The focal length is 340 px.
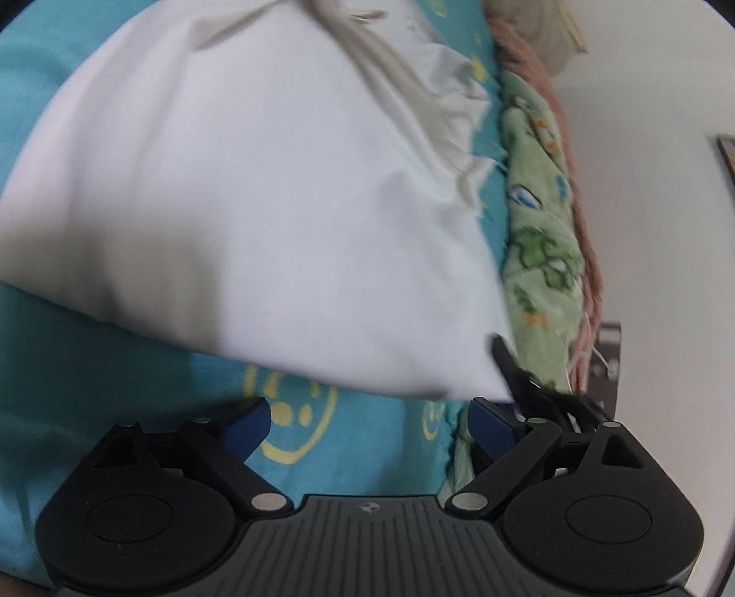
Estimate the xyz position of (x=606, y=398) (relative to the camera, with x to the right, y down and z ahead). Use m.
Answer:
(0.613, 0.199, 0.726)

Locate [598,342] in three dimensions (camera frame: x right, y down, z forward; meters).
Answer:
(0.600, 0.054, 0.762)

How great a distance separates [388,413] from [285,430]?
10.9cm

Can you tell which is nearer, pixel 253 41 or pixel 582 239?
pixel 253 41

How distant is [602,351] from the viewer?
2.466 ft

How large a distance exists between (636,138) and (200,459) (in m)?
1.338

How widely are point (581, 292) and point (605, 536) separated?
0.708 meters

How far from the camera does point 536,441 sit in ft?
0.275

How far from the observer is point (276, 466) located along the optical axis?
0.172m

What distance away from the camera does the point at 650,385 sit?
2.157 ft

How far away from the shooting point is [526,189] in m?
0.599

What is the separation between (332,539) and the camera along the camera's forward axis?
0.050 metres

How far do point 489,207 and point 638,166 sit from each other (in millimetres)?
756

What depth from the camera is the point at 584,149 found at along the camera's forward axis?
2.911 ft

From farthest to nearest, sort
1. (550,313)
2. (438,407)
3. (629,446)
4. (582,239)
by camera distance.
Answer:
(582,239)
(550,313)
(438,407)
(629,446)

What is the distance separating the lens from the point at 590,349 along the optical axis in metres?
0.608

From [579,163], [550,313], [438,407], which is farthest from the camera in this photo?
[579,163]

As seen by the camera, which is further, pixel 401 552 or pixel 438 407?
pixel 438 407

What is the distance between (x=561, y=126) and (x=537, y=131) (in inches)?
5.19

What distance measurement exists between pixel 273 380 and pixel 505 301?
45.0 centimetres

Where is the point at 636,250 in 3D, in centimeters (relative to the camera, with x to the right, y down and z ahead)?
(75.4, -20.4, 74.4)

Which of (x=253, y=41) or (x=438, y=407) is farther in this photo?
(x=438, y=407)

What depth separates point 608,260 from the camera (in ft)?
2.596
